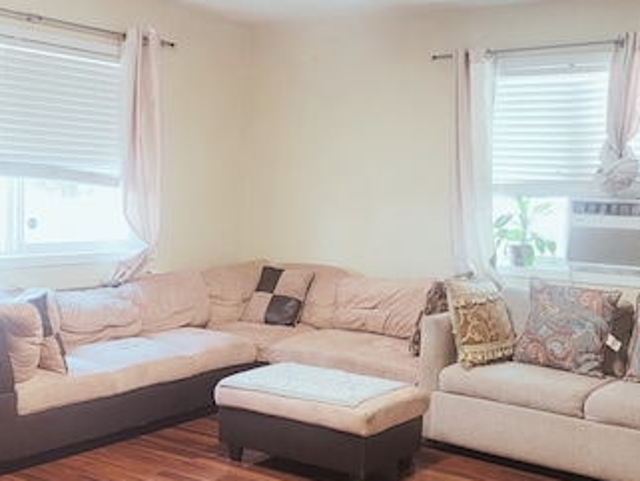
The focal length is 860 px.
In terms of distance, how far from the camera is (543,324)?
459 cm

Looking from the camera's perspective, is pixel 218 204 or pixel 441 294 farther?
pixel 218 204

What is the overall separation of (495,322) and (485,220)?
854 millimetres

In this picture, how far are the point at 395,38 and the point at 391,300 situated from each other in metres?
1.77

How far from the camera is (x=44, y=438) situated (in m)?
4.15

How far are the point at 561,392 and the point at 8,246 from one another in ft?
10.5

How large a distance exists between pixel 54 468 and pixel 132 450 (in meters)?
0.44

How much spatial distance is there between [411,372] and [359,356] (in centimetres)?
35

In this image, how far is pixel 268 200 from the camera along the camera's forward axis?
654 centimetres

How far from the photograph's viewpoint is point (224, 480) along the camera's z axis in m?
4.07

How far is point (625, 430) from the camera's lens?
3.90m

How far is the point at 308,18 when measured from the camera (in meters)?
6.09

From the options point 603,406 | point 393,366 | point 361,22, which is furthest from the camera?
point 361,22

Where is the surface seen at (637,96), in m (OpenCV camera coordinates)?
(1.77, -0.80, 4.73)

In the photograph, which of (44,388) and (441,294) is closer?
(44,388)

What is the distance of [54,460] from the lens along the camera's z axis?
4314 millimetres

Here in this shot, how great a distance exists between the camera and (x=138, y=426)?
186 inches

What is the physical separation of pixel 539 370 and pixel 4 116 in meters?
3.28

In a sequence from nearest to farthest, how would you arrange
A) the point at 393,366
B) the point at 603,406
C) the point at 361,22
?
the point at 603,406 → the point at 393,366 → the point at 361,22

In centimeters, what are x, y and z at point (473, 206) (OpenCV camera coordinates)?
(96, -21, 533)

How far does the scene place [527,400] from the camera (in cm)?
421

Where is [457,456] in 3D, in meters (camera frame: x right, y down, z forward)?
(0.74, 1.15, 4.54)

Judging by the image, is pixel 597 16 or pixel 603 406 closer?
pixel 603 406
